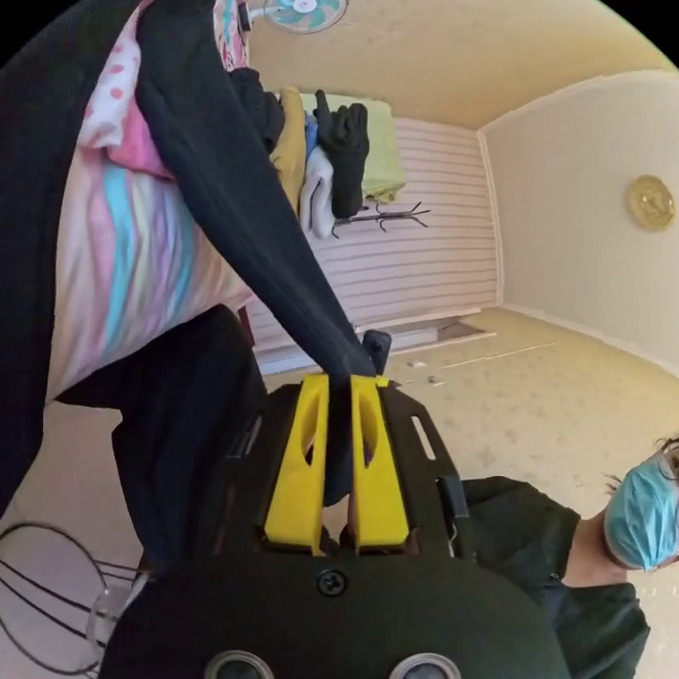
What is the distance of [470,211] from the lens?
7.653ft

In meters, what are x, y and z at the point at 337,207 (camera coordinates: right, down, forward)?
(-0.007, -0.390, 0.720)

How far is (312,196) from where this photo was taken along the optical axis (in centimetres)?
62.5

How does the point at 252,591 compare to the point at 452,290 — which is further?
the point at 452,290

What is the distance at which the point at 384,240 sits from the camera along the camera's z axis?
2245 millimetres

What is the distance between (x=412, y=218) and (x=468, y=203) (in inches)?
28.93

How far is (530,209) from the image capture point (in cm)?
199.3

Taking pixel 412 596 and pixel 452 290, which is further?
pixel 452 290

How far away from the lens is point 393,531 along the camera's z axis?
5.4cm

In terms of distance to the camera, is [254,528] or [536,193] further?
[536,193]

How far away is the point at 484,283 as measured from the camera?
2.58 metres

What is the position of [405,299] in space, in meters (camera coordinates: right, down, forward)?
(0.625, -0.397, 2.429)

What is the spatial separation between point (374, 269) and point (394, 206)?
62.1 cm

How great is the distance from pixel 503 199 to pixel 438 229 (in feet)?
3.07

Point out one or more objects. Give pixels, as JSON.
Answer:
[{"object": "pants", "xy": [239, 209]}]

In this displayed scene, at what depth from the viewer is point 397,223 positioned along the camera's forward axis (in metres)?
2.23

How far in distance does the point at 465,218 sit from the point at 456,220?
4.89 inches

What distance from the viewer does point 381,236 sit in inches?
87.84
